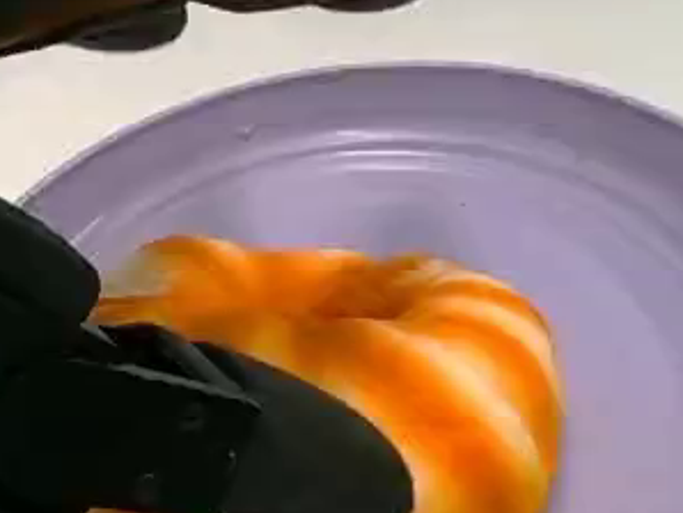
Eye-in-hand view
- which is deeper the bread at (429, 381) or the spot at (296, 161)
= spot at (296, 161)
